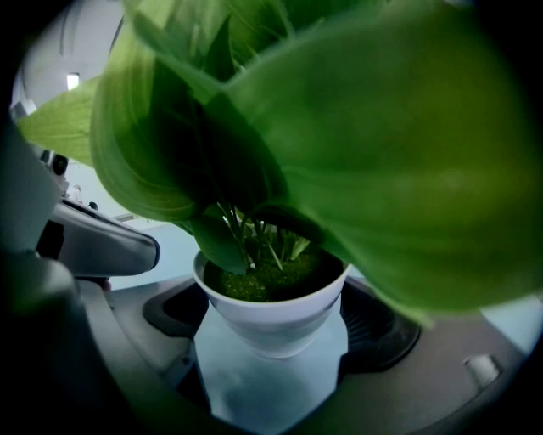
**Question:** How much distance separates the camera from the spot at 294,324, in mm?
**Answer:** 67

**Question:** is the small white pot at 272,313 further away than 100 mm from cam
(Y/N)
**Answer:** N

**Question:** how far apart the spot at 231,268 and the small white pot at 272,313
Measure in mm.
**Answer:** 48

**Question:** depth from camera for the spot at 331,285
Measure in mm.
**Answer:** 66

